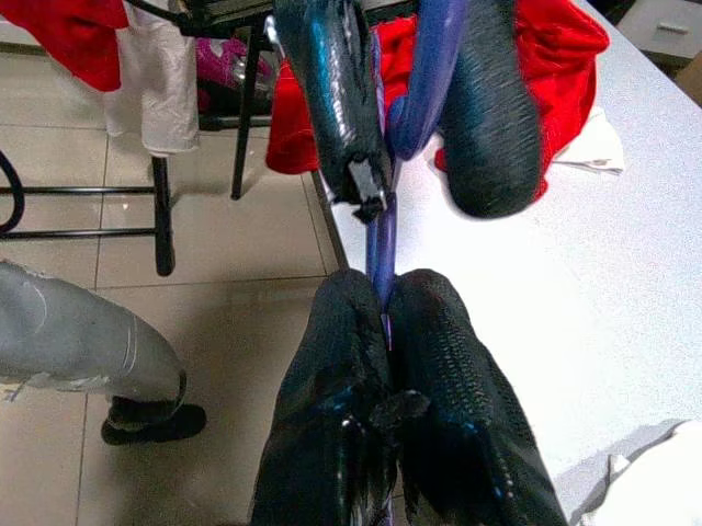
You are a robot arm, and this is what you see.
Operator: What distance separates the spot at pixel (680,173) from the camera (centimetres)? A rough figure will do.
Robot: The depth is 55 centimetres.
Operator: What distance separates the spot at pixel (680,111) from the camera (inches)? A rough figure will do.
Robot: It's roughly 26 inches from the lens.
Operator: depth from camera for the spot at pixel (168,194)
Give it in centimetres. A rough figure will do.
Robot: 106 centimetres, roughly.
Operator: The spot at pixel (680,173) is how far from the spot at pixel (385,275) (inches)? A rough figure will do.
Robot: Best guess: 25 inches.
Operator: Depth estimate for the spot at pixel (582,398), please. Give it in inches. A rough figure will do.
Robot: That's 12 inches.
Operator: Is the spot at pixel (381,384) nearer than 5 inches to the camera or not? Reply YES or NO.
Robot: YES
